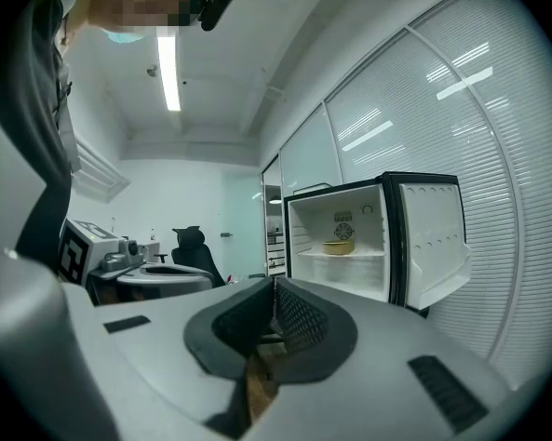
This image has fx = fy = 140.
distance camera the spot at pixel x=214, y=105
I'd say 6.5 ft.
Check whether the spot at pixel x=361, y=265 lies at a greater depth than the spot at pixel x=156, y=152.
no
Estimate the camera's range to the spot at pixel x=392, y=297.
The camera is 1.1 ft from the spot at pixel x=392, y=297.
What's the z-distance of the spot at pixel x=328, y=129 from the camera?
Looks like 3.9 ft.
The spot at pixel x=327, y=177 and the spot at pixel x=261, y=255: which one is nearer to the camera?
the spot at pixel x=327, y=177
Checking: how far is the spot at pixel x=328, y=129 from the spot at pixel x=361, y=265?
It's about 4.2 ft.
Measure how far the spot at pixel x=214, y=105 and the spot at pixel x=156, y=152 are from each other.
They're about 4.6 ft apart.
